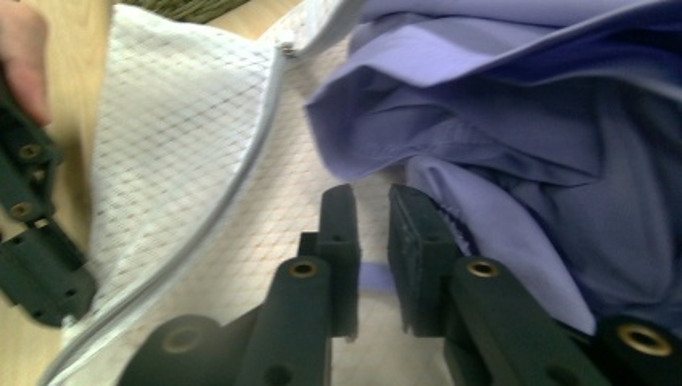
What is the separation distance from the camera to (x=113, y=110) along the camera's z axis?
183 millimetres

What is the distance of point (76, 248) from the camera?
14.4cm

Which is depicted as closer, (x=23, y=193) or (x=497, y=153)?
(x=497, y=153)

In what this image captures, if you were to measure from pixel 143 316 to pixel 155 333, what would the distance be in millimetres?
105

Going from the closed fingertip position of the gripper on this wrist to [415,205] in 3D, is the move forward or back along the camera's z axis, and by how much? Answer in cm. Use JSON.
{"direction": "back", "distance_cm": 2.3}

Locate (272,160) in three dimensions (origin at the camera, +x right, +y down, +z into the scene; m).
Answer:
(-0.033, -0.016, 0.172)

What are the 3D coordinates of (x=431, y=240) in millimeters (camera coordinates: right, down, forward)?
(20, 10, 75)

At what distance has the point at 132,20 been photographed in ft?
0.60

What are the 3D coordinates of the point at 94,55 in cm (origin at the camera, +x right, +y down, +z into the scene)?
(-19.9, -11.1, 28.1)

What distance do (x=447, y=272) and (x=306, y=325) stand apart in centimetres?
3.4

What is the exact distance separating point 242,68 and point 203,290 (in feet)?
0.36

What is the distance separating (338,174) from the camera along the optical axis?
0.14 metres

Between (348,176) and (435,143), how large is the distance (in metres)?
0.03

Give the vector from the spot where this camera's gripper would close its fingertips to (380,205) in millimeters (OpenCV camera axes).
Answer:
(7, -2, 24)

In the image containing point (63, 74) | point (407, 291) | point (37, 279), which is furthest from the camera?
point (63, 74)

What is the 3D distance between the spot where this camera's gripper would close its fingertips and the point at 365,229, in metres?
0.02

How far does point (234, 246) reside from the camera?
0.15 m

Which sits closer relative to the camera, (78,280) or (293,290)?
(293,290)

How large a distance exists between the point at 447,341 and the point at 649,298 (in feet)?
0.17

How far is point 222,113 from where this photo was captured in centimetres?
17.5

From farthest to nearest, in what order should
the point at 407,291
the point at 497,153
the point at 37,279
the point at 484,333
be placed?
the point at 37,279 > the point at 497,153 > the point at 407,291 > the point at 484,333

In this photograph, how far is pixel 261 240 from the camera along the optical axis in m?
0.15

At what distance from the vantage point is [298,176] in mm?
164

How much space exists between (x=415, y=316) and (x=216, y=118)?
0.14 meters

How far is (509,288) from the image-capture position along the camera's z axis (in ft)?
0.21

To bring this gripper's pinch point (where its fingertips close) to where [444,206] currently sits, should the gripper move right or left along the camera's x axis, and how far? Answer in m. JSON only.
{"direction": "right", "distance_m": 0.021}
